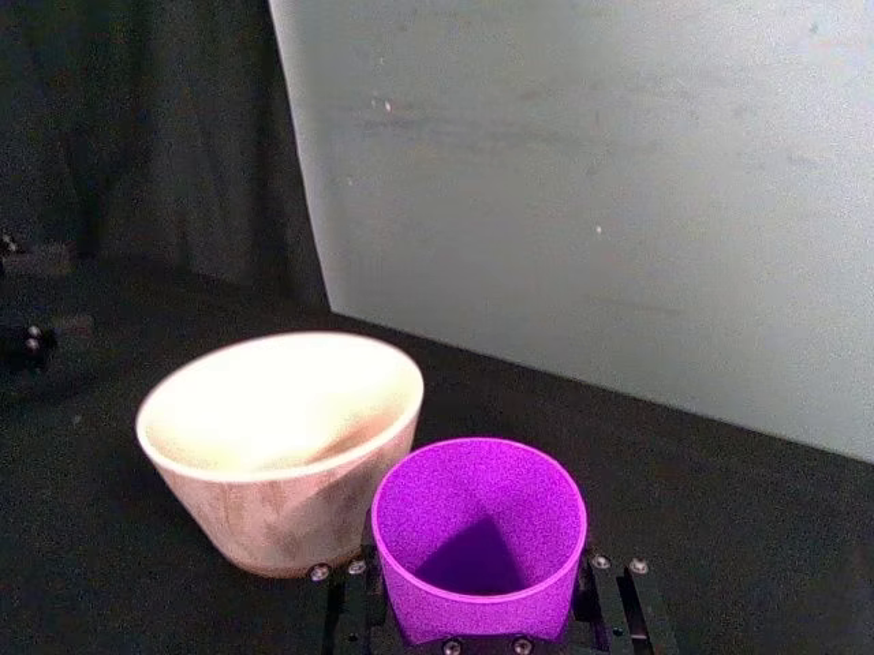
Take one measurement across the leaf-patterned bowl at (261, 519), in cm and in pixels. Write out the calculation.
Real size ≈ 12.8 cm
Edge pixels: (192, 517), (406, 356)
Size in pixels = √((406 − 192)² + (517 − 356)²) = 268 px
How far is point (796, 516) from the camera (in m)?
0.284
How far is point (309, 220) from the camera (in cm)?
83.7
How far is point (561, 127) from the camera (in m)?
0.646
